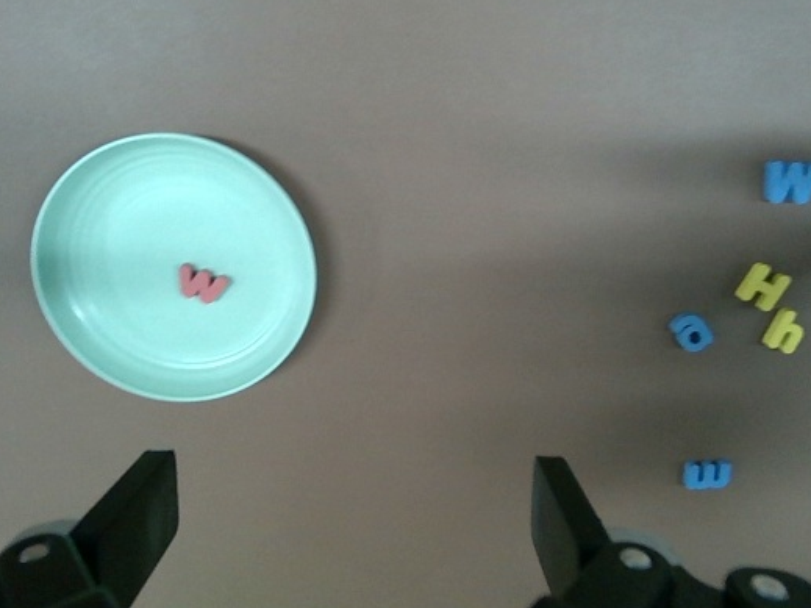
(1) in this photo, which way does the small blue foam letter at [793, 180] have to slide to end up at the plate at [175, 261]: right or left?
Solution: Left.
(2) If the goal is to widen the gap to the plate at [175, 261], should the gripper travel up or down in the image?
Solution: Down.
